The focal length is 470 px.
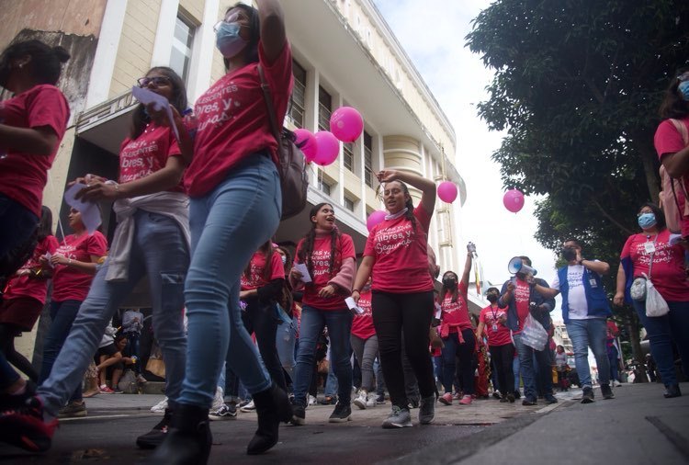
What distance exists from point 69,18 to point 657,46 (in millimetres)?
12153

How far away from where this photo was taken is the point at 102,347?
6.84m

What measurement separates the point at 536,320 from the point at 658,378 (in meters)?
9.47

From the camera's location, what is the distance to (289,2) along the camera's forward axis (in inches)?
581

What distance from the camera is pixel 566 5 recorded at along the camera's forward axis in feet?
33.1

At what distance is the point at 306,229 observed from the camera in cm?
1254

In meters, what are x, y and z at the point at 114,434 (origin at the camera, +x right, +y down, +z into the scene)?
(-1.42, 1.24, 2.93)

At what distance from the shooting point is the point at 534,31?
10812 mm

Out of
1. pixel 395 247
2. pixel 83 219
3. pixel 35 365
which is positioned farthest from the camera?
pixel 35 365

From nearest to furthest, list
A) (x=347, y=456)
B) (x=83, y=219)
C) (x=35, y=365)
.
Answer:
(x=347, y=456)
(x=83, y=219)
(x=35, y=365)

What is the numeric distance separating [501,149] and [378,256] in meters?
9.54

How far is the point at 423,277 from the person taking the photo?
3.71 m

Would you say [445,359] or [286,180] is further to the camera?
[445,359]

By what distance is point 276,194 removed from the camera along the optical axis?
6.88 feet

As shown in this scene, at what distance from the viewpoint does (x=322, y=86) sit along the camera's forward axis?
18094 mm

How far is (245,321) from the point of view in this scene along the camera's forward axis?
4523mm

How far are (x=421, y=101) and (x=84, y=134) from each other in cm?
1971

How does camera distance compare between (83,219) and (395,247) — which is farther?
(395,247)

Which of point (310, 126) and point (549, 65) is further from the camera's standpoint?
point (310, 126)

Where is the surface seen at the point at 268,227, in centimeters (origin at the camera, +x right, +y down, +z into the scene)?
(-32, -2, 202)

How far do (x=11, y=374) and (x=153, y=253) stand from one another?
93cm

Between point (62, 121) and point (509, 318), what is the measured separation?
618 cm

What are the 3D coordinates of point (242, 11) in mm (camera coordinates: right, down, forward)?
(-490, -1066, 2289)
